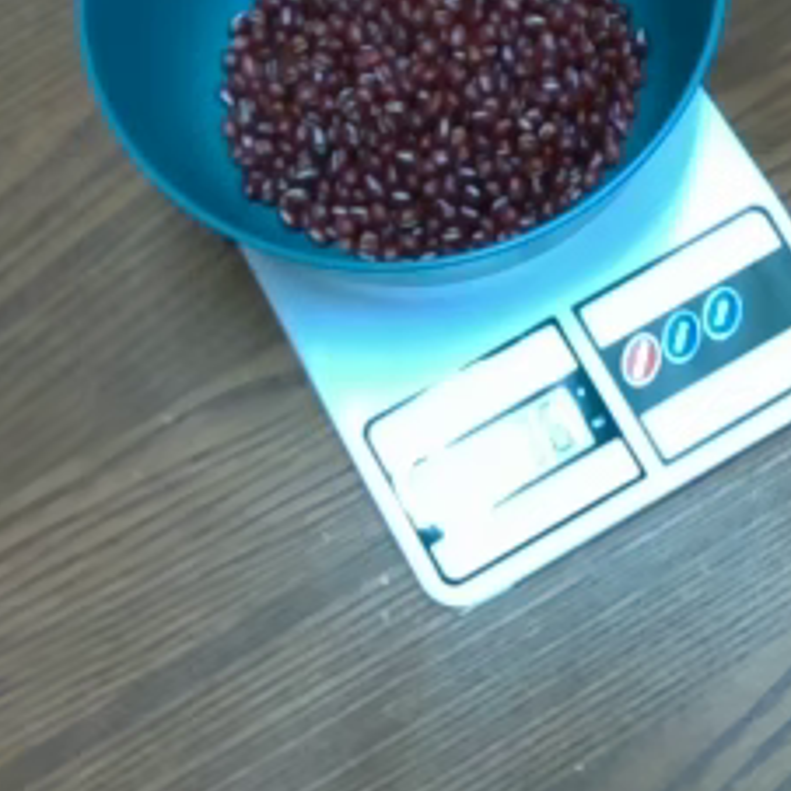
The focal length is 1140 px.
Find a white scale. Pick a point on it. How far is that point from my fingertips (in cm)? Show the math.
Where the fingertips would meet: at (522, 746), depth ≈ 9.5 cm
White scale: at (540, 390), depth ≈ 34.2 cm
Forward = object depth - fingertip depth = 34.2 - 9.5 = 24.7 cm
Right of the fingertips ≈ 0.3 cm
Down from the fingertips ≈ -2.0 cm
Distance = sqrt(forward^2 + right^2 + down^2) = sqrt(24.7^2 + 0.3^2 + (-2.0)^2) = 24.8 cm
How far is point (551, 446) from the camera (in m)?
0.340
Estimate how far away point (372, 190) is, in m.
0.323
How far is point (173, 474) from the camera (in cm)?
36.0
